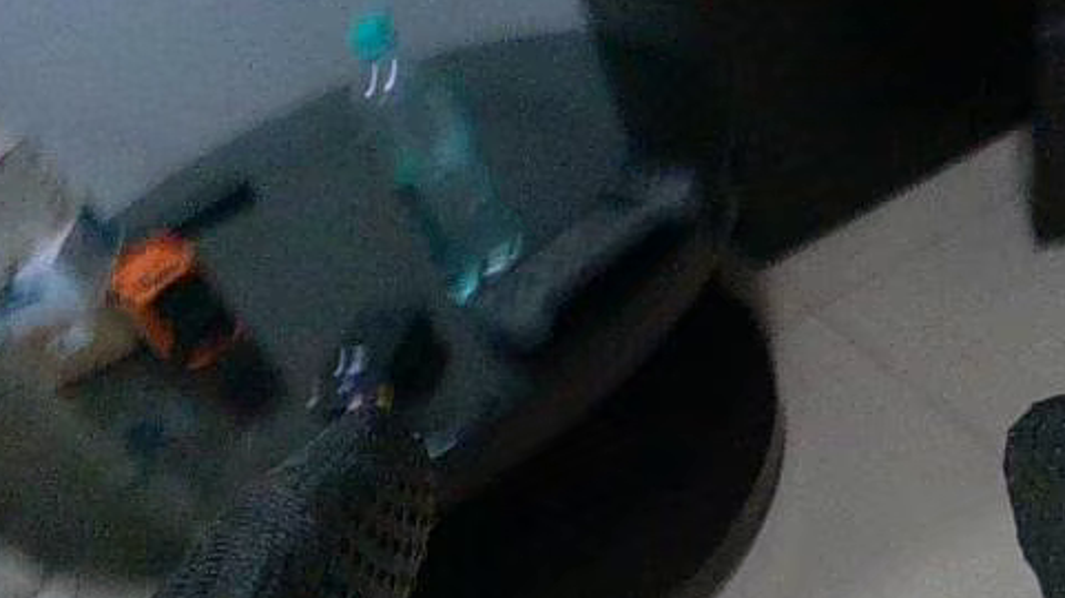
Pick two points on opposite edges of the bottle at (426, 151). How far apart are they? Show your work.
Physical size ~ 7.1 cm
Edge pixels: (389, 170), (473, 129)
Size in pixels = sqrt((473 - 389)**2 + (170 - 129)**2) = 93 px
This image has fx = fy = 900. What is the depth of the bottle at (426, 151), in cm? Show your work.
Depth = focal length * physical size / size in pixels = 900 * 7.1 / 93 = 68.7 cm
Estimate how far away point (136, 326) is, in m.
0.840
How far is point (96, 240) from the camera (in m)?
0.871
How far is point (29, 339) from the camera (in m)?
0.807
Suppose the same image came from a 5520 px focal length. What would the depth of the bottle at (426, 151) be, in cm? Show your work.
Depth = focal length * physical size / size in pixels = 5520 * 7.1 / 93 = 421.4 cm
